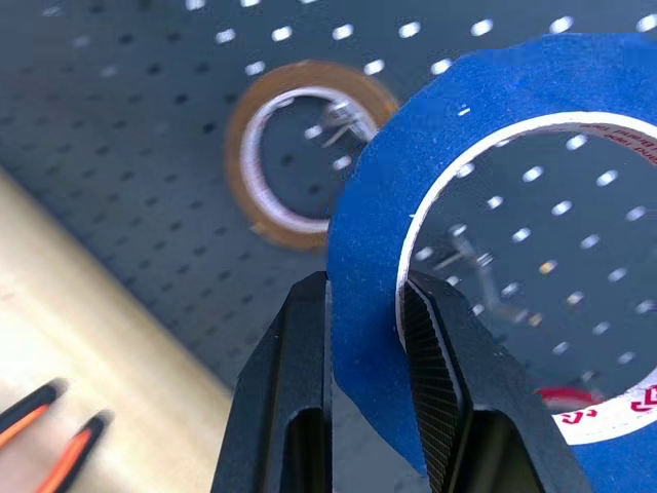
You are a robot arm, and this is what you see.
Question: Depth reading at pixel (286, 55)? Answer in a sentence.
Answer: The distance from the camera to pixel (286, 55) is 21.5 cm.

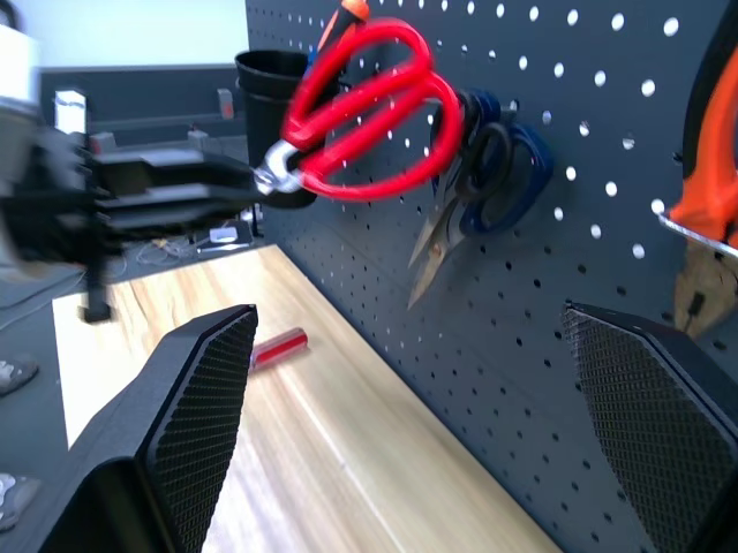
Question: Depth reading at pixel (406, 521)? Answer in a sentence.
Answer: The distance from the camera to pixel (406, 521) is 34.3 cm.

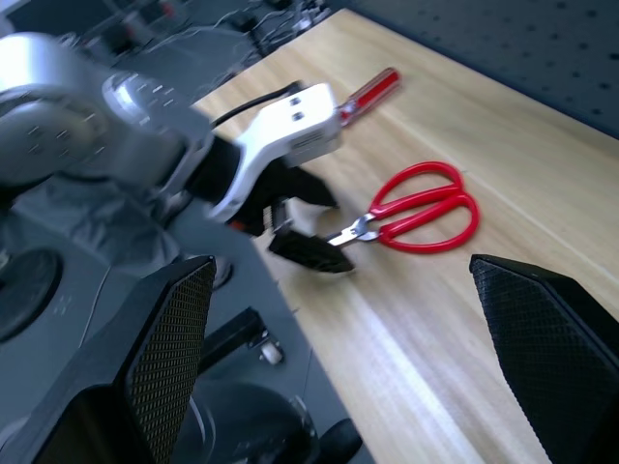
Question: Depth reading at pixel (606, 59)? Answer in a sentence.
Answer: The distance from the camera to pixel (606, 59) is 28.6 cm.

